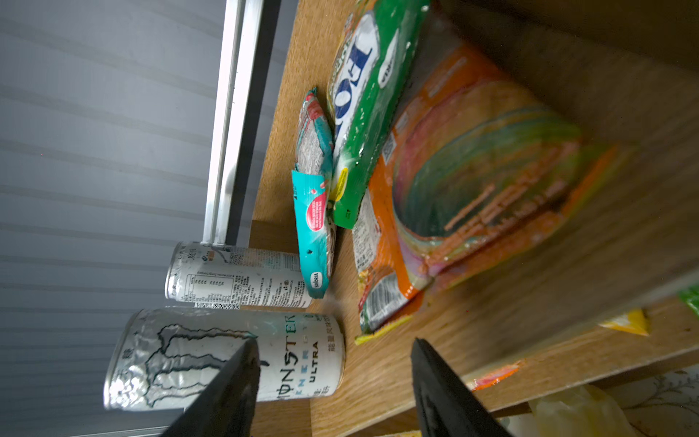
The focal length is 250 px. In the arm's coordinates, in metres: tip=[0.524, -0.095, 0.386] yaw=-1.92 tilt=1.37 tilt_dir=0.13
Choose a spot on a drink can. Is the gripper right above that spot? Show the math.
Drink can: pixel (211, 359)
Spot straight below the gripper: (613, 364)
Gap right in the image ≈ -0.095 m
Gap up in the image ≈ 0.005 m
Image right, in the arm's axes = (cos(yaw), sin(yaw)) = (cos(-1.92), sin(-1.92)) = (-0.342, -0.940)
Image up, in the arm's axes = (-sin(yaw), cos(yaw)) = (0.940, -0.342)
Move = gap right * image right + gap up * image up = -0.095 * (-0.342, -0.940) + 0.005 * (0.940, -0.342) = (0.037, 0.088) m
New position = tip + move = (0.524, -0.095) + (0.037, 0.088) = (0.561, -0.007) m
Length of the move = sqrt(0.037^2 + 0.088^2) = 0.095 m
Lined up (within 0.02 m)? 0.095 >= 0.02, so no
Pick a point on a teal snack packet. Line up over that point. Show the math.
Teal snack packet: pixel (314, 211)
Spot straight below the gripper: (613, 364)
Gap right in the image ≈ -0.030 m
Gap up in the image ≈ 0.080 m
Image right, in the arm's axes = (cos(yaw), sin(yaw)) = (cos(-1.92), sin(-1.92)) = (-0.342, -0.940)
Image up, in the arm's axes = (-sin(yaw), cos(yaw)) = (0.940, -0.342)
Move = gap right * image right + gap up * image up = -0.030 * (-0.342, -0.940) + 0.080 * (0.940, -0.342) = (0.085, 0.001) m
New position = tip + move = (0.524, -0.095) + (0.085, 0.001) = (0.609, -0.094) m
Length of the move = sqrt(0.085^2 + 0.001^2) = 0.085 m
Lined up before moving (within 0.02 m)? 0.085 >= 0.02, so no
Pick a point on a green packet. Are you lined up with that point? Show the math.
Green packet: pixel (363, 113)
Spot straight below the gripper: (613, 364)
Gap right in the image ≈ 0.029 m (measured parallel to the ground, though from here the point appears left of the landing spot)
Gap up in the image ≈ 0.103 m
Image right, in the arm's axes = (cos(yaw), sin(yaw)) = (cos(-1.92), sin(-1.92)) = (-0.342, -0.940)
Image up, in the arm's axes = (-sin(yaw), cos(yaw)) = (0.940, -0.342)
Move = gap right * image right + gap up * image up = 0.029 * (-0.342, -0.940) + 0.103 * (0.940, -0.342) = (0.087, -0.062) m
New position = tip + move = (0.524, -0.095) + (0.087, -0.062) = (0.611, -0.157) m
Length of the move = sqrt(0.087^2 + (-0.062)^2) = 0.107 m
Lined up (within 0.02 m)? 0.107 >= 0.02, so no
